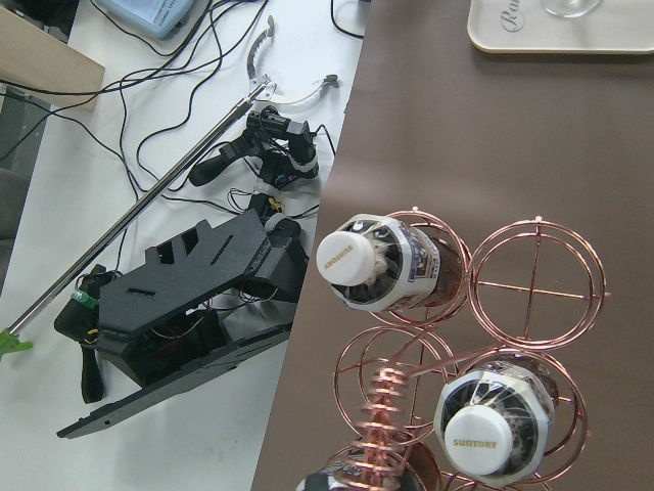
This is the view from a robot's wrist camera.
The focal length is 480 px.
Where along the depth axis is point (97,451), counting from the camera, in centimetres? 82.5 cm
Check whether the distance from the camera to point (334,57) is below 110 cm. yes
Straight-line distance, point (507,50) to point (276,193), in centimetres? 37.1 cm
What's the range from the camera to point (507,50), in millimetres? 544 mm
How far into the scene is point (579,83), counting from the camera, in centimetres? 52.0 cm
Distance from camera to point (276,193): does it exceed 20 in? yes
